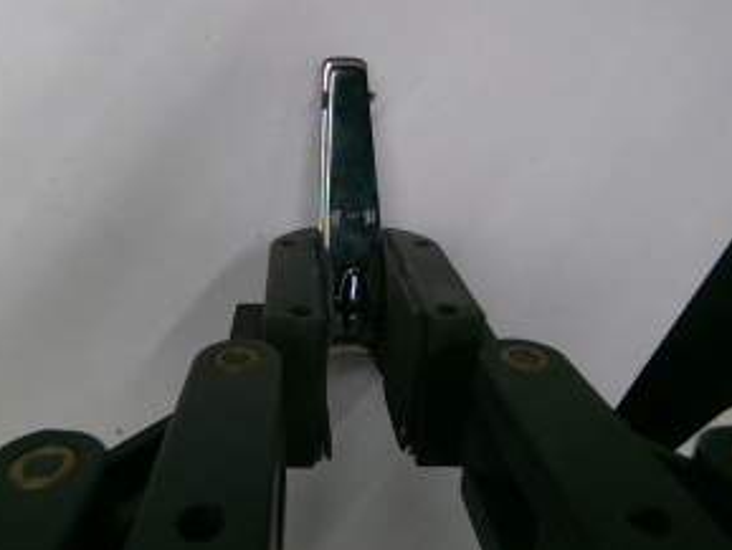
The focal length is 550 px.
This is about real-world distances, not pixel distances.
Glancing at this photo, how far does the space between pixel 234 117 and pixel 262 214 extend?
20 millimetres

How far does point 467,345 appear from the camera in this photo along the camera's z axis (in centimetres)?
7.8

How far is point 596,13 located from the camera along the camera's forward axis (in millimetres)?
121

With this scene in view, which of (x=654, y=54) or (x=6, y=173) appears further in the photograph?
(x=654, y=54)

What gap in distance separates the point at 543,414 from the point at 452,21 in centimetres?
8.5

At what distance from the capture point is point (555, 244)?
0.390ft

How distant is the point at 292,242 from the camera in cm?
9.7

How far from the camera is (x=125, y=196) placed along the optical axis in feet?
0.345

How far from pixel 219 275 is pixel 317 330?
0.135ft

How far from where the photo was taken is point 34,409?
0.102m

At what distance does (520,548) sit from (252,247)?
7.0 centimetres

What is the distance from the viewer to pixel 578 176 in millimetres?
120

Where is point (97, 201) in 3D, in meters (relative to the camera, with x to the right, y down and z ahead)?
(-0.053, -0.015, 0.104)

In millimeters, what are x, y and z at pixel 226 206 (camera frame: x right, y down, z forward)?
(-28, -14, 108)

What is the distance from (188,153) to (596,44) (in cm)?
8.8

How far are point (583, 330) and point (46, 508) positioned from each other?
4.08 inches

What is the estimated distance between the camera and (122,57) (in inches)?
4.14

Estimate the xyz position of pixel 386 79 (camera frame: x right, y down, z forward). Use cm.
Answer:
(0.4, -4.0, 11.3)

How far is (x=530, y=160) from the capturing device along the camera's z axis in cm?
11.8
